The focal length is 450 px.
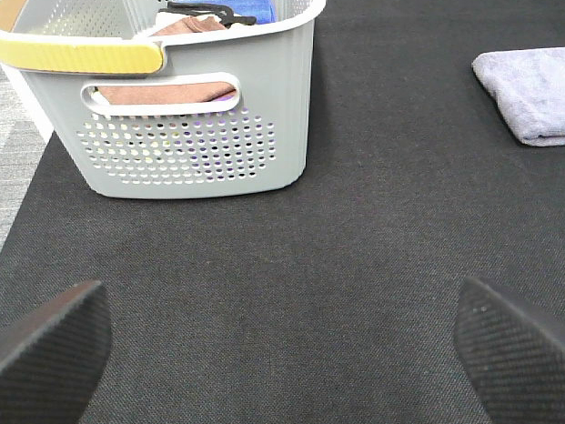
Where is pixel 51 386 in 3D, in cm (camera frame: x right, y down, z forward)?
(-4.5, 3.4, 8.9)

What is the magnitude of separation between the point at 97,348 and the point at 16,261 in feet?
1.19

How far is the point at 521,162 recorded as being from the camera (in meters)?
0.46

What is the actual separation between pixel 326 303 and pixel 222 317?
86 mm

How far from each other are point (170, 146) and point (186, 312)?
139 millimetres

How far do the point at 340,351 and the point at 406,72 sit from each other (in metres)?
0.37

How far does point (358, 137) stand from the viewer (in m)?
0.49

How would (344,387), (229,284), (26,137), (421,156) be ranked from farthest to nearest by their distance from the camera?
1. (26,137)
2. (421,156)
3. (229,284)
4. (344,387)

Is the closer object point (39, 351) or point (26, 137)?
point (39, 351)

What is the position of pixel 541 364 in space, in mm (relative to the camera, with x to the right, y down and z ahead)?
(48, 28, 84)

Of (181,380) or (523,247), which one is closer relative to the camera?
(181,380)

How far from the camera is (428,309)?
36.9 centimetres

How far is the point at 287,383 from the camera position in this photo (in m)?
0.34

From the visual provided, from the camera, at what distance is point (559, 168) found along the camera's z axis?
0.45 meters

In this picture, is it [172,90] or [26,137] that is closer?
[172,90]

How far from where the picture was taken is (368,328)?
36.2 centimetres

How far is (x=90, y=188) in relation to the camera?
0.46 metres

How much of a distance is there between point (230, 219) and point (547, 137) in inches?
13.30

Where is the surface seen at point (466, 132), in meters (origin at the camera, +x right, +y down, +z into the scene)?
(0.200, -0.087, 0.489)

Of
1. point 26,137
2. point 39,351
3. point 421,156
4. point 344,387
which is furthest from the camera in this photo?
point 26,137

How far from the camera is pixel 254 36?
0.964 feet

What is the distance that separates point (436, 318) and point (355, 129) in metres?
0.22

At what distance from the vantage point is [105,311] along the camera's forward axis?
11.1cm
